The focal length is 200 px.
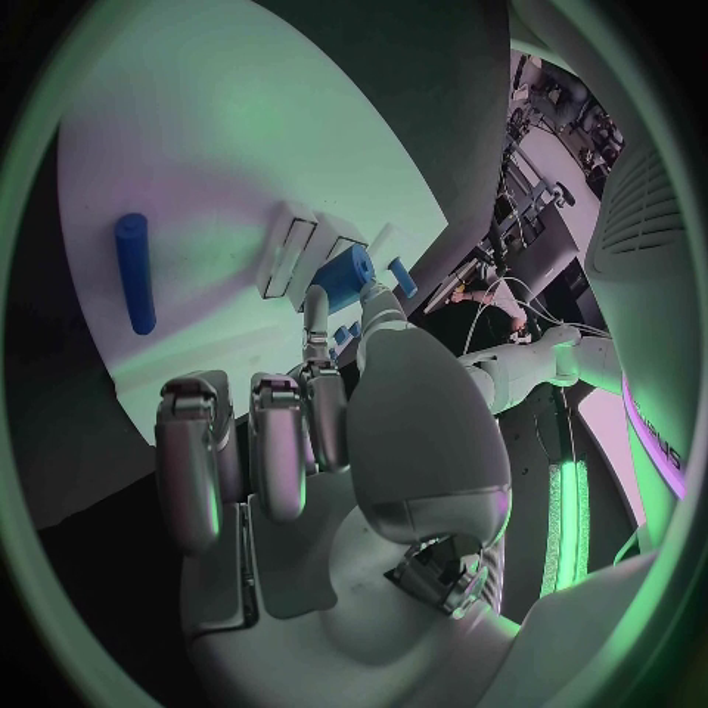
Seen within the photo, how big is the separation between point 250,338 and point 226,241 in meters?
0.10

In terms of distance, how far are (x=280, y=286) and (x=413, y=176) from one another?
0.14m

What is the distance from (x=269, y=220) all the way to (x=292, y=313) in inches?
3.94

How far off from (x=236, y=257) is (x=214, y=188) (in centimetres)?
4.1

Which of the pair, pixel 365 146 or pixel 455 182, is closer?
pixel 365 146

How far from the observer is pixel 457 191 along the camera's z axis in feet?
0.70

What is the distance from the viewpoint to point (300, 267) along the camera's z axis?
130 millimetres

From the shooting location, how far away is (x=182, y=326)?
106 millimetres

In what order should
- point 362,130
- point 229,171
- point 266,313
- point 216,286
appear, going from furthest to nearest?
1. point 266,313
2. point 216,286
3. point 362,130
4. point 229,171

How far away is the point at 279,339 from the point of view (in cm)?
21.8

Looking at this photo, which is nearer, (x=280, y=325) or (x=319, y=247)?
(x=319, y=247)

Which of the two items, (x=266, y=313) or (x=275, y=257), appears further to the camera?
(x=266, y=313)

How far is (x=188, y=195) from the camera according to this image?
0.192 feet

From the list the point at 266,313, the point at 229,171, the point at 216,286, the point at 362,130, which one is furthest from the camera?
the point at 266,313

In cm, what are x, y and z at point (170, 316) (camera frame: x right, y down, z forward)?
(-11.1, -1.8, 9.4)

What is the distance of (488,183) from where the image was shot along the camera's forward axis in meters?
0.24

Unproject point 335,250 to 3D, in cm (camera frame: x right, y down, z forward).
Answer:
(-0.9, -5.6, 12.9)

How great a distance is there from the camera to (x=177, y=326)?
0.338ft

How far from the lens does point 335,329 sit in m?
0.30

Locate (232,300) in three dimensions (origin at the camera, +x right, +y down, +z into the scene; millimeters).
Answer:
(-83, -30, 126)

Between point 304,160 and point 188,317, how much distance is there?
106mm

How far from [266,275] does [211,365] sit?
0.10 meters

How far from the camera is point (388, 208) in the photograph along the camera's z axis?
0.526ft
